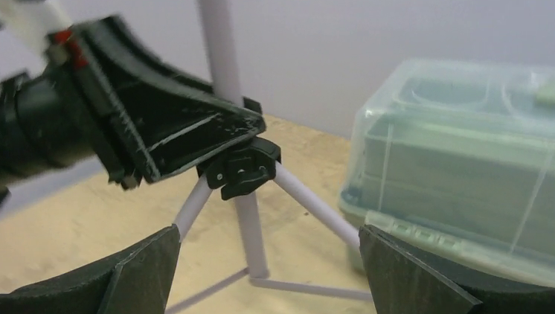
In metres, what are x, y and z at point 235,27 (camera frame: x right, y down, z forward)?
(-0.100, -0.307, 0.761)

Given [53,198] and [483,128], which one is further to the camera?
[53,198]

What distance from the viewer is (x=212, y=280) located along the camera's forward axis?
1.329 feet

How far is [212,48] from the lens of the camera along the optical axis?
204mm

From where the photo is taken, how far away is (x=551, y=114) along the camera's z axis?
26.1 cm

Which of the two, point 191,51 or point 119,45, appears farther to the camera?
point 191,51

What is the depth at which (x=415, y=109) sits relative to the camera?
0.934 ft

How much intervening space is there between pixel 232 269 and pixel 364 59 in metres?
0.418

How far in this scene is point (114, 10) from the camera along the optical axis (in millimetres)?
597

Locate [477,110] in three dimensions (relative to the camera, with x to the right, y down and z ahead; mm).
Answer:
(170, -40, 275)

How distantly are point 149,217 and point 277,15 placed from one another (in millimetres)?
466

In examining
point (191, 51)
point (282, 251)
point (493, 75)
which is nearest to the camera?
point (493, 75)

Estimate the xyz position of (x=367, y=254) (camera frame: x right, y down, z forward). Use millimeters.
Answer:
(37, 40, 134)

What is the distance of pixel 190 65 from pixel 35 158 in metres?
0.598

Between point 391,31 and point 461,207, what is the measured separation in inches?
13.93

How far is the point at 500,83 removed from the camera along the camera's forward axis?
0.322 metres

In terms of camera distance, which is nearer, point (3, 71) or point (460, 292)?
point (460, 292)

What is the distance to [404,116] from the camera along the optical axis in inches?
11.14

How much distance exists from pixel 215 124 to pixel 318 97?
49.5 centimetres

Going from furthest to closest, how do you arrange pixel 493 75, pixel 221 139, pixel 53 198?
pixel 53 198 > pixel 493 75 > pixel 221 139

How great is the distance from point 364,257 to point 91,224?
1.673 feet

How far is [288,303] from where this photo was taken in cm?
36.8

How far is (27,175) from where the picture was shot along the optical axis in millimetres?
202
